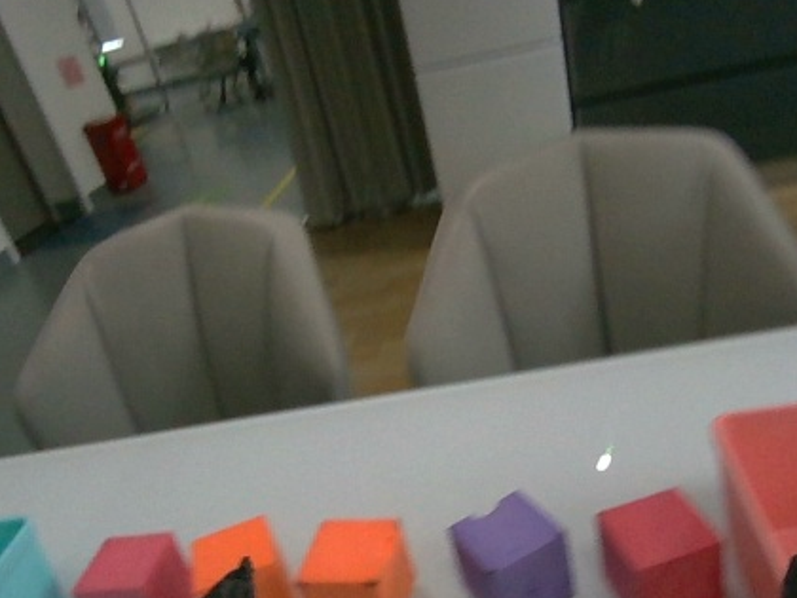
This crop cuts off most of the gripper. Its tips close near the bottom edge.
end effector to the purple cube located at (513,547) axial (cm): 31
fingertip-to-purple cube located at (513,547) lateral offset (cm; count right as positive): 5
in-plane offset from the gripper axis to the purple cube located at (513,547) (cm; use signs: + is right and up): [5, -26]
